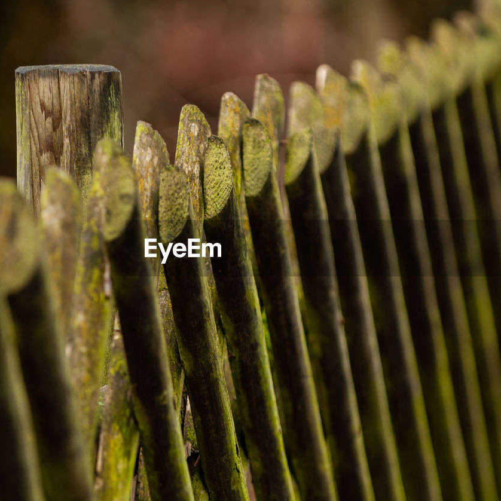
The rounded post top: less than 40 centimeters from camera? Answer yes or no. no
Quick one: the spot at pixel 219,403 or the spot at pixel 394,309, which is farther out from the camera? The farther one is the spot at pixel 394,309.
Less than 100 centimeters from the camera: is that where the spot at pixel 109,219 is? Answer yes or no. yes
How much distance separates the camera from the spot at pixel 133,254? That's 76 centimeters.
